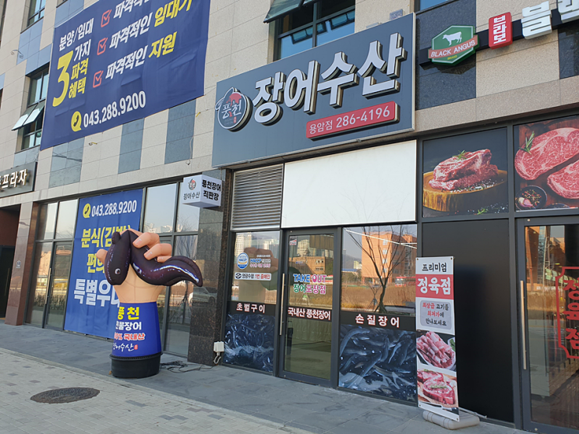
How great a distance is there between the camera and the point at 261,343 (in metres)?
7.78

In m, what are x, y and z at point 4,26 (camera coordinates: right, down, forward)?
(-11.21, -7.47, 16.92)

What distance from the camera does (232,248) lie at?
857 centimetres

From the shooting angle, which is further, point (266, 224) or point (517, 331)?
point (266, 224)

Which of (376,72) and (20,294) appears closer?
(376,72)

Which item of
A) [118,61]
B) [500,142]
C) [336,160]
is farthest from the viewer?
[118,61]

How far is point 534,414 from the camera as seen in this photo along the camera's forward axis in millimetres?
4969

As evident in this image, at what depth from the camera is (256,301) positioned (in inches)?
314

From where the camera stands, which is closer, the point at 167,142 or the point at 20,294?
the point at 167,142

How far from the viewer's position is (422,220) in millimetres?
6133

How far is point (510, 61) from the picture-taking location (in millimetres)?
5488

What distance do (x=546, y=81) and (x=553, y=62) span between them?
0.23 metres

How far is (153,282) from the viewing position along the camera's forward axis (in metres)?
7.20

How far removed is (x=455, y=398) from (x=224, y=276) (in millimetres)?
4769

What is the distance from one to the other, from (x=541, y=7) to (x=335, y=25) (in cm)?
346

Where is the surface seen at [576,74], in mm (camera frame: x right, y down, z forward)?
(3342, -1662, 5020)

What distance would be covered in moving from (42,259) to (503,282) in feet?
42.8

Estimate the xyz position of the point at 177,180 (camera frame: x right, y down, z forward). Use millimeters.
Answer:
(-2557, -834, 9812)

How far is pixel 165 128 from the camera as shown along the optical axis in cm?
999

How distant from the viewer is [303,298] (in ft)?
24.2

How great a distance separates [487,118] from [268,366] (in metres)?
5.33

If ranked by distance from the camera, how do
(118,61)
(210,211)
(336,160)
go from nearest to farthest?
(336,160), (210,211), (118,61)

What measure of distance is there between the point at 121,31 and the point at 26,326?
9.01m
